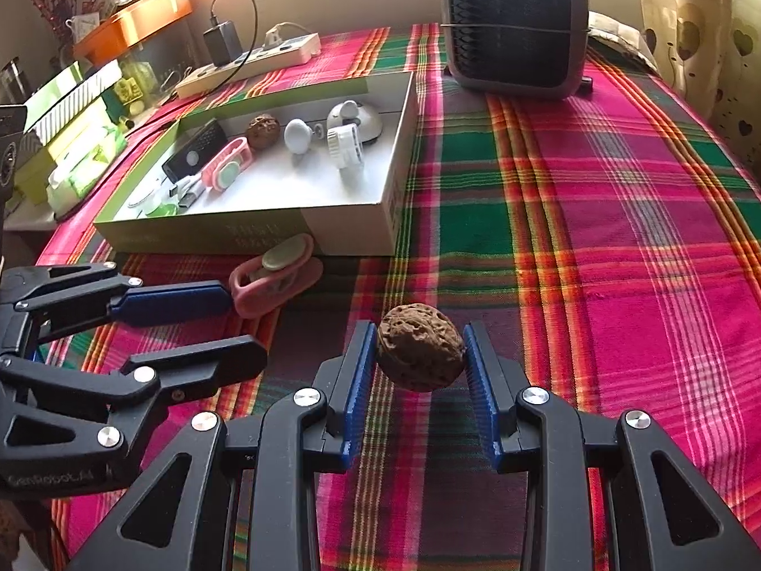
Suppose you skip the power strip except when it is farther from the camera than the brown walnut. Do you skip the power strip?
no
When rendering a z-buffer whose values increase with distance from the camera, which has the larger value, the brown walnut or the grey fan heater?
the grey fan heater
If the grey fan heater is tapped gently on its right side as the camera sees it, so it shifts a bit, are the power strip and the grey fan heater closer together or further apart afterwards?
closer together
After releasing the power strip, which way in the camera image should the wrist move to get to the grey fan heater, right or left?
right
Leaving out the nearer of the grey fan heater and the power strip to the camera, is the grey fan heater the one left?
no
